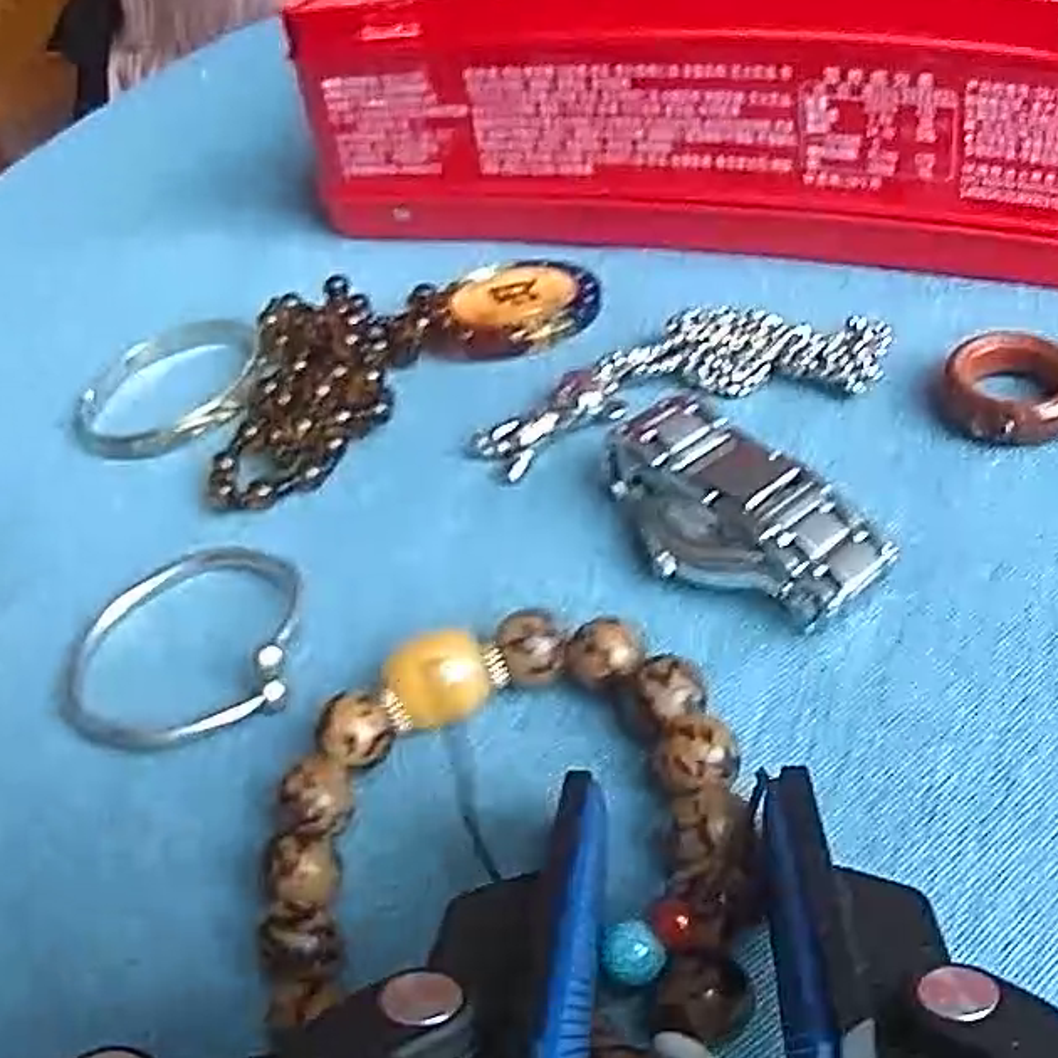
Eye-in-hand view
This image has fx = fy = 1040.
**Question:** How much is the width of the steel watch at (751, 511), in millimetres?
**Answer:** 25 millimetres

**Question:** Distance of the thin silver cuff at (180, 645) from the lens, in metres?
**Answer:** 0.162 metres

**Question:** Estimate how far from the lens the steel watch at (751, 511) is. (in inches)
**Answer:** 6.1 inches

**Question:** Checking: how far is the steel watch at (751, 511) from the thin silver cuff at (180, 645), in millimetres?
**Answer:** 99 millimetres

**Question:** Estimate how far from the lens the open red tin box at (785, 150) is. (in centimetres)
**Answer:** 21.8 centimetres

